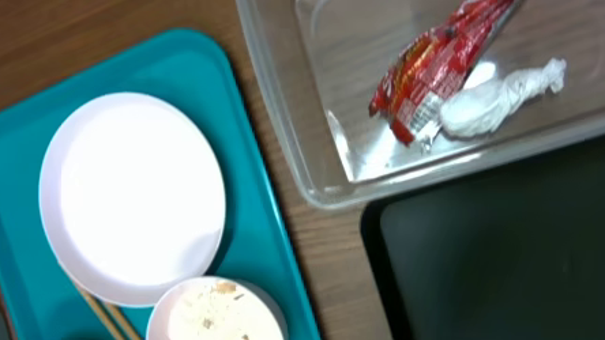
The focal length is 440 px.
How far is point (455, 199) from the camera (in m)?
0.340
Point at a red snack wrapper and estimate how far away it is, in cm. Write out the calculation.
Location: (427, 75)
Edges: (419, 38), (471, 70)
Size in pixels = sqrt((471 - 419)^2 + (70 - 38)^2) = 61 px
True size ≈ 4.3 cm
Depth = focal length * true size / size in pixels = 440 * 4.3 / 61 = 31.0 cm
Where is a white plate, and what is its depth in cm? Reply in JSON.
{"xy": [130, 184], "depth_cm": 39.6}
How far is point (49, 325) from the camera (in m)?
0.445
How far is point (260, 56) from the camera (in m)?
0.262
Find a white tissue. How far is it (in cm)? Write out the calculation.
Location: (476, 110)
Edges: (442, 124), (562, 77)
Size in pixels = sqrt((562 - 442)^2 + (124 - 77)^2) = 129 px
True size ≈ 8.7 cm
Depth = focal length * true size / size in pixels = 440 * 8.7 / 129 = 29.7 cm
